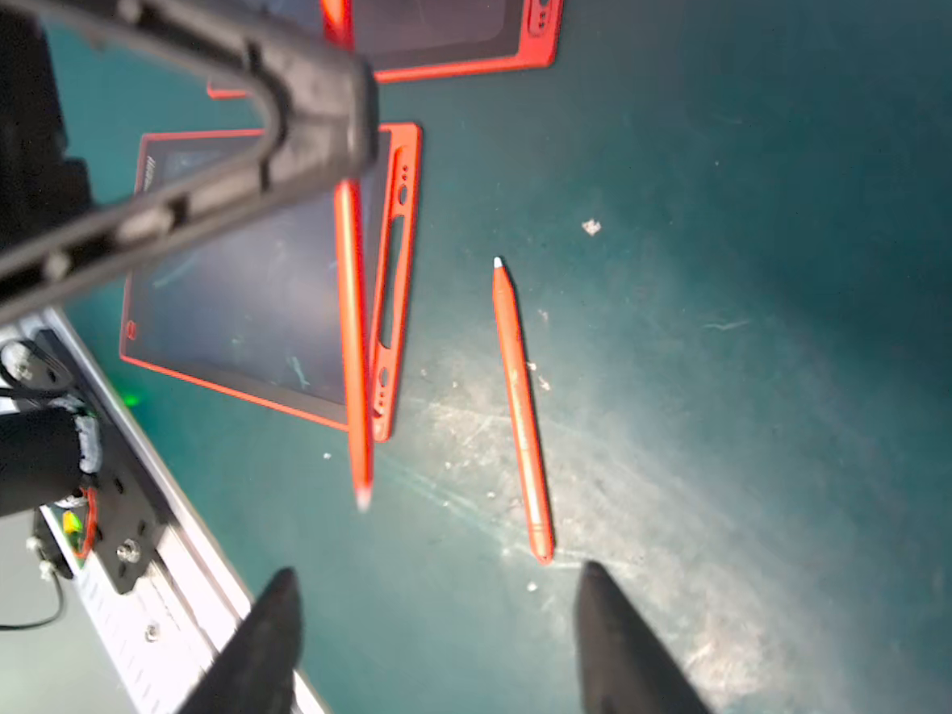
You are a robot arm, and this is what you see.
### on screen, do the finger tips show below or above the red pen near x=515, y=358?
The finger tips appear below the red pen near x=515, y=358 in the camera image.

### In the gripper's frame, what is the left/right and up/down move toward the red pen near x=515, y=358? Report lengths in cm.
Move 4 centimeters right and 4 centimeters down.

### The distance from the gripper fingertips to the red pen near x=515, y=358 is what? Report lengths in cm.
14 centimeters in a straight line.

